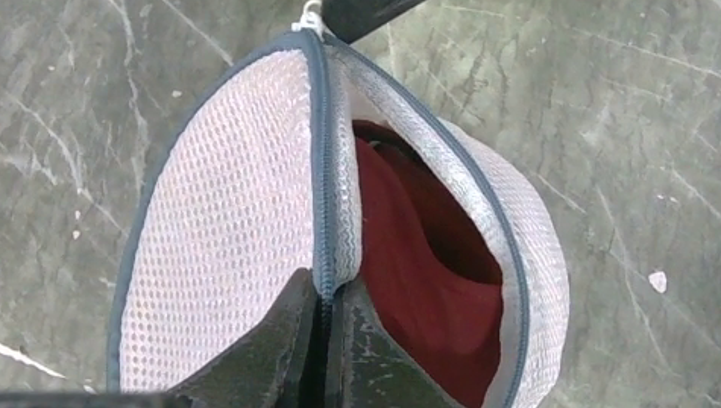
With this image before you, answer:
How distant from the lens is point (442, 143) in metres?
0.180

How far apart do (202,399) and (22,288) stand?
31.6 centimetres

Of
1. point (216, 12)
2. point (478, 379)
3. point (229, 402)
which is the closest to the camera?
point (229, 402)

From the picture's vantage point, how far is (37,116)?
36.5cm

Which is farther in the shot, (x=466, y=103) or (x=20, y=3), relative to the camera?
(x=20, y=3)

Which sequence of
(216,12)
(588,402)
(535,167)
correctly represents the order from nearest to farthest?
1. (588,402)
2. (535,167)
3. (216,12)

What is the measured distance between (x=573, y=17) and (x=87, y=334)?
31.2 centimetres

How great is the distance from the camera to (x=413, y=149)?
193 mm

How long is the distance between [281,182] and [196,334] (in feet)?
0.170

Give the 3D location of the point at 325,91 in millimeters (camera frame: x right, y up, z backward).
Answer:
(-9, 29, -167)

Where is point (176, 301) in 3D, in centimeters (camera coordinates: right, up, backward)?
(-5.5, -2.9, -19.7)

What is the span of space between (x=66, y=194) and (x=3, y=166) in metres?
0.041

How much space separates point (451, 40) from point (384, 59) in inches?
1.51

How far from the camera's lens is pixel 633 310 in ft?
1.079

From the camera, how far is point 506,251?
176 mm

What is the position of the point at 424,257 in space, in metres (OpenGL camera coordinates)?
(0.018, -0.015, -0.189)

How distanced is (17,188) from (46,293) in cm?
6.1

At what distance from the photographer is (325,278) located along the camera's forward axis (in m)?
0.135

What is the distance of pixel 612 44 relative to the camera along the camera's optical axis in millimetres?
356

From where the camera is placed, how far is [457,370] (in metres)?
0.180

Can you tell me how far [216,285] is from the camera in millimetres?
190

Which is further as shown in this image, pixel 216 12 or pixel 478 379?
pixel 216 12

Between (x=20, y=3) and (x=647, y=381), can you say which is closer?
(x=647, y=381)
